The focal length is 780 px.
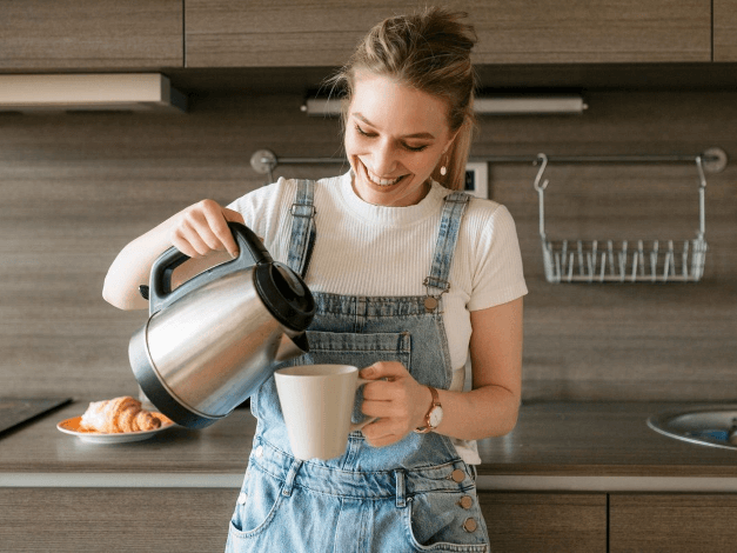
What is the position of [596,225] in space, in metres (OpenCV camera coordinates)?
(0.53, -0.12, 1.80)

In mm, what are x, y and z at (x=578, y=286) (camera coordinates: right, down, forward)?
(488, 23, 1810)

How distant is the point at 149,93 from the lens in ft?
5.00

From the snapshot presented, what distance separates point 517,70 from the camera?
60.1 inches

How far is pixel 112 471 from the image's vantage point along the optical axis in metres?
1.31

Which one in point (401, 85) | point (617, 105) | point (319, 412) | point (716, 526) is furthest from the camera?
point (617, 105)

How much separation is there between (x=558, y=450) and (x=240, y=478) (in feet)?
1.82

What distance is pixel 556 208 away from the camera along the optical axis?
1.81m

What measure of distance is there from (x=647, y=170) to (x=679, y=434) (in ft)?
2.09

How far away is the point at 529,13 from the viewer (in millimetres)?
1460

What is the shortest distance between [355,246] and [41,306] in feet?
3.51

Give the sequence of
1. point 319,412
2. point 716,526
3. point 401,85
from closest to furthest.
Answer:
point 319,412
point 401,85
point 716,526

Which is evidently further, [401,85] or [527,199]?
[527,199]

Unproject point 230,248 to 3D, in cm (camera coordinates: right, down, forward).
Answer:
(-16, -3, 90)

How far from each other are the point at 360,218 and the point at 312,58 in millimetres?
475

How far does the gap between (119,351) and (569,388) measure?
1.06m

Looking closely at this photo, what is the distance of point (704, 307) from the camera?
1.80m

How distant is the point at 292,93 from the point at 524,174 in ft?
1.88

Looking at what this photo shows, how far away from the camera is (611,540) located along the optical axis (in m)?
1.30

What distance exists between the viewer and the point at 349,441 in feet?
3.59

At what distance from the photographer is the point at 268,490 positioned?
1.11m

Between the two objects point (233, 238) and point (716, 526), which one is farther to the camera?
point (716, 526)
